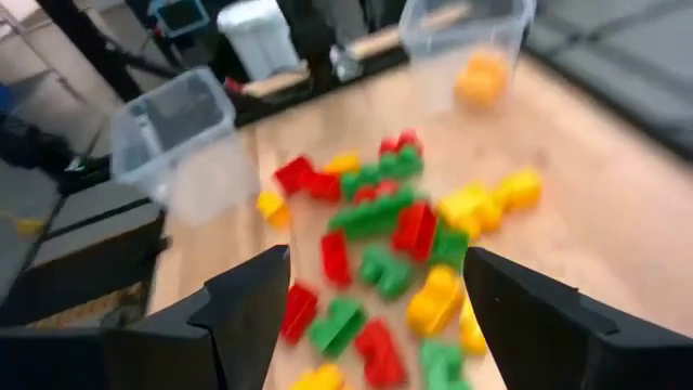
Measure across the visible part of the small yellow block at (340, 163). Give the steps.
True size ≈ 5.5 cm
Edges: (325, 166), (358, 161)
Size in pixels = √((358 - 325)² + (166 - 161)²) = 33 px
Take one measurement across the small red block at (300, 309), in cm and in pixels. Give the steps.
True size ≈ 6.2 cm
Edges: (293, 343), (305, 287)
Size in pixels = √((305 - 293)² + (343 - 287)²) = 57 px
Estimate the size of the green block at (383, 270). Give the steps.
True size ≈ 6.1 cm
Edges: (364, 256), (406, 288)
Size in pixels = √((406 - 364)² + (288 - 256)²) = 53 px
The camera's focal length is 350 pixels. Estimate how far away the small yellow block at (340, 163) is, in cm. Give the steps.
Depth = focal length · true size / size in pixels = 350 · 5.5 / 33 = 58.3 cm
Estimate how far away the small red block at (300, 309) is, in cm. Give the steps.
Depth = focal length · true size / size in pixels = 350 · 6.2 / 57 = 38.1 cm
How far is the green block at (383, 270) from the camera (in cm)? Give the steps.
Depth = focal length · true size / size in pixels = 350 · 6.1 / 53 = 40.3 cm
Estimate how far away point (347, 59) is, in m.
0.75
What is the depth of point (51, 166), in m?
0.73
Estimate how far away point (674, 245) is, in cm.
36.2
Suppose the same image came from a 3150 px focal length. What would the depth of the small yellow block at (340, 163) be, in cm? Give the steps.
Depth = focal length · true size / size in pixels = 3150 · 5.5 / 33 = 525.0 cm
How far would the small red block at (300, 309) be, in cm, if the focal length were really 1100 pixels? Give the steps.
Depth = focal length · true size / size in pixels = 1100 · 6.2 / 57 = 119.6 cm
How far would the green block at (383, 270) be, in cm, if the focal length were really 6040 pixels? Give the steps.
Depth = focal length · true size / size in pixels = 6040 · 6.1 / 53 = 695.2 cm
